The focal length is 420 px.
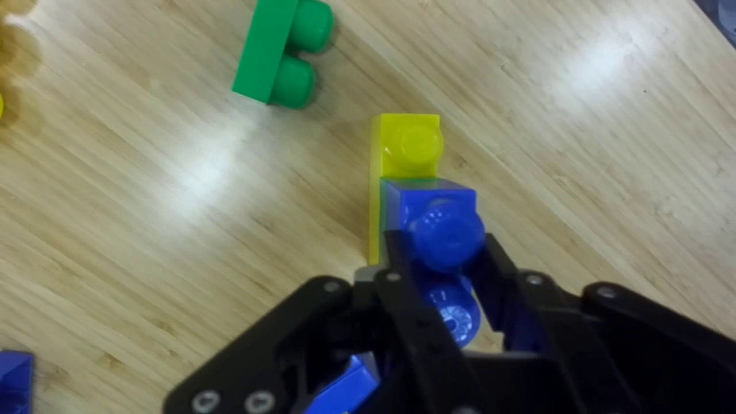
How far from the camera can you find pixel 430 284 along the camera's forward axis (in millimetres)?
162

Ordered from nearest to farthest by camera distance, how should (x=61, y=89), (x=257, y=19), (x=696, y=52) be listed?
(x=257, y=19)
(x=61, y=89)
(x=696, y=52)

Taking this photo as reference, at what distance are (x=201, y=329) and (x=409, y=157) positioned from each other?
0.17 meters

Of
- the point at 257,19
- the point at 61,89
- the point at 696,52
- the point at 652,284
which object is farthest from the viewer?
the point at 652,284

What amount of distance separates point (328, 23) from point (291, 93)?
1.62 inches

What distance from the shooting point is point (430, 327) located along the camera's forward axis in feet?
0.31

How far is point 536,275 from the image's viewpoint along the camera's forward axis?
12.9 centimetres

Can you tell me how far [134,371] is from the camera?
0.27 m

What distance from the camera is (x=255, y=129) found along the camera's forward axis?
250 mm

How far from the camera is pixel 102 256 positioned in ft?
0.83

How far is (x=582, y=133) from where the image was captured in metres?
0.27

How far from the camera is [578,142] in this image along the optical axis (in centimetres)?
27.0

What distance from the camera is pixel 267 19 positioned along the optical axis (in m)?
0.21

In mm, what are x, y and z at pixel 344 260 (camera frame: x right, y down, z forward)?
(-15, 33, 271)

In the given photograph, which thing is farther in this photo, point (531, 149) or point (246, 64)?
point (531, 149)

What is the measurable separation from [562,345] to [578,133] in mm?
215

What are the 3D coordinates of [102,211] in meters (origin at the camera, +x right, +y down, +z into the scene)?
(-0.157, 0.001, 0.249)

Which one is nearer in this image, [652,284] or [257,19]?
[257,19]

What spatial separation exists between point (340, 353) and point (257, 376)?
0.04 metres

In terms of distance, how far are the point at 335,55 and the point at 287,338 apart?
7.53 inches

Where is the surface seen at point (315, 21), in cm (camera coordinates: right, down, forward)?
(-2.7, -9.7, 21.7)

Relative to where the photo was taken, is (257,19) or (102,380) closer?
(257,19)

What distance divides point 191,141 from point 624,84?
268 mm
